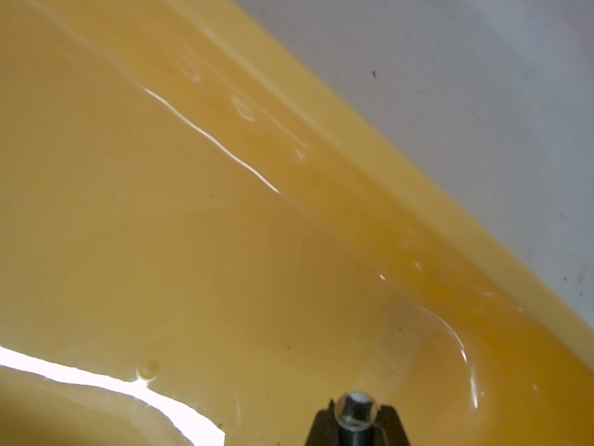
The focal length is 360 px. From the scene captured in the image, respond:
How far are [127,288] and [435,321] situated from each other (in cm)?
9.7

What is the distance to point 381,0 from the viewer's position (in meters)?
0.111

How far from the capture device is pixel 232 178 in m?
0.111

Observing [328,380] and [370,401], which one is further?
[328,380]

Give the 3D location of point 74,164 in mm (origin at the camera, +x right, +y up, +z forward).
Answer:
(-59, 15, 109)

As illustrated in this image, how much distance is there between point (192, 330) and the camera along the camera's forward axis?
0.117 metres

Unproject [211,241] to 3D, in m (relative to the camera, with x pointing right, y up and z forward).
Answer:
(-0.025, -0.005, 0.114)

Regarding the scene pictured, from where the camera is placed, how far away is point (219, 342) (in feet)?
0.389

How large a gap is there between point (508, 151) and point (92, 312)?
142 mm

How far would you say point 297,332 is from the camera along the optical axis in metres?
0.119

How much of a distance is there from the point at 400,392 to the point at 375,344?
2.0cm

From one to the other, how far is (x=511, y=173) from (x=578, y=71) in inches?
1.68

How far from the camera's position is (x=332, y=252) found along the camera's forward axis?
0.378ft

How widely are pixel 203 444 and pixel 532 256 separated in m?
0.130

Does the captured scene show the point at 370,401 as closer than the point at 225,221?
Yes

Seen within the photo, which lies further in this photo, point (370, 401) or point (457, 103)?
point (457, 103)

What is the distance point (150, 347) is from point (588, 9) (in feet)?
0.598

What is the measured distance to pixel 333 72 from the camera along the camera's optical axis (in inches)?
4.45

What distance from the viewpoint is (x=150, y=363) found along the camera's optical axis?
0.118 metres

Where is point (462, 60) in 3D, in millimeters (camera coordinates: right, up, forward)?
(56, 51, 115)

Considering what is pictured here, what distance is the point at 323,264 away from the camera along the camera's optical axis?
116 mm
